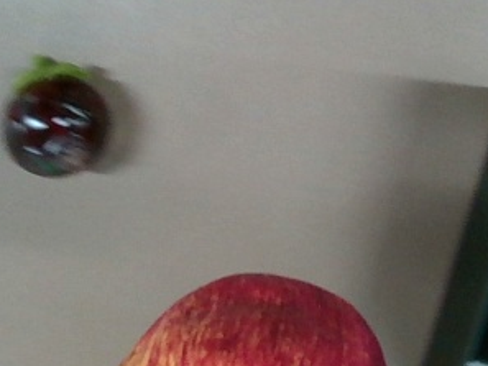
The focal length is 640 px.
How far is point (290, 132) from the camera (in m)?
0.392
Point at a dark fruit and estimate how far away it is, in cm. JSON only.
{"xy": [56, 117], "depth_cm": 34.9}
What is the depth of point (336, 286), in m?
0.419
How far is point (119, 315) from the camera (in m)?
0.436
